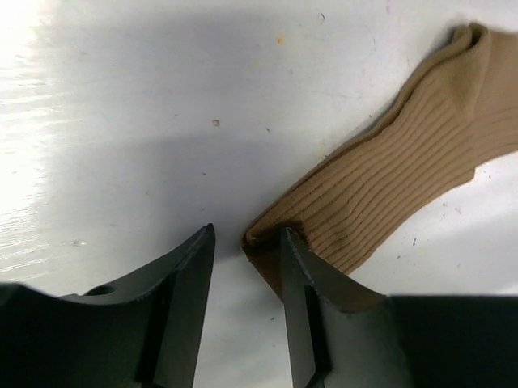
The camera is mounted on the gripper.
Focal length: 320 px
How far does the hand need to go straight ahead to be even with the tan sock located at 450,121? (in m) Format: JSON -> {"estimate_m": 0.068}
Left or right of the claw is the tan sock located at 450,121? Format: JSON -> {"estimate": "right"}
